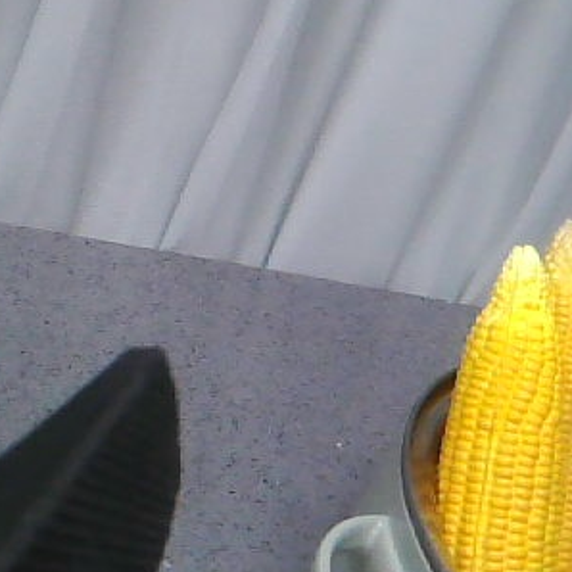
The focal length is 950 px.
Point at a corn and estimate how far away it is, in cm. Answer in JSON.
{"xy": [498, 486], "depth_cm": 35.3}
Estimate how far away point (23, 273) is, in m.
0.616
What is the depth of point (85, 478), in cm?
8.6
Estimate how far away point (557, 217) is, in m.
0.827
